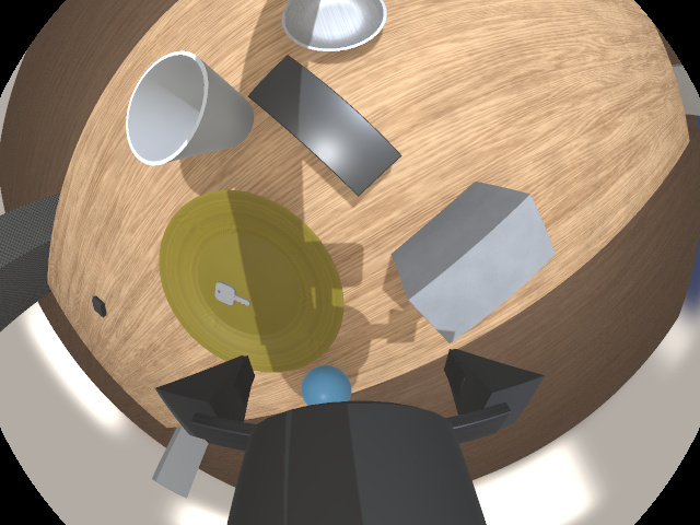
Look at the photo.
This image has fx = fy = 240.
Between the ball at (325,385) and the bowl at (333,23), the one that lies farther from the camera is the ball.
The plate at (258,272) and the cup at (178,109) sit about nineteen centimetres from each other.
The photo places the plate at (258,272) at a depth of twenty-five centimetres.
